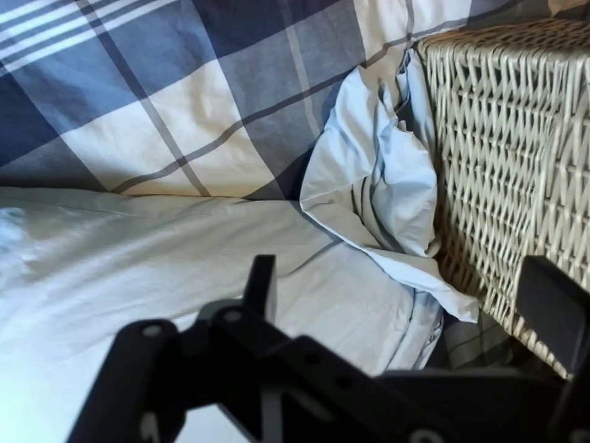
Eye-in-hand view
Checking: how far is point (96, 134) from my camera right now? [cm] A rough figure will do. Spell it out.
Forty-one centimetres.

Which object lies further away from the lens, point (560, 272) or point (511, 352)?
Point (511, 352).

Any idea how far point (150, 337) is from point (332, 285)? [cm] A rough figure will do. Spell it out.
Forty-three centimetres.

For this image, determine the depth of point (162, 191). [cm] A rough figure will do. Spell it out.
Forty-seven centimetres.

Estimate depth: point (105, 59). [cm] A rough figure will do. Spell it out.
Thirty-eight centimetres.

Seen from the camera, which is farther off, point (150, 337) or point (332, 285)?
Point (332, 285).

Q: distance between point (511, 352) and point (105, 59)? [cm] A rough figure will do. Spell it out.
Ninety-seven centimetres.

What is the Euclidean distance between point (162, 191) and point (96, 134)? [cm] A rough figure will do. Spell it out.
Nine centimetres.

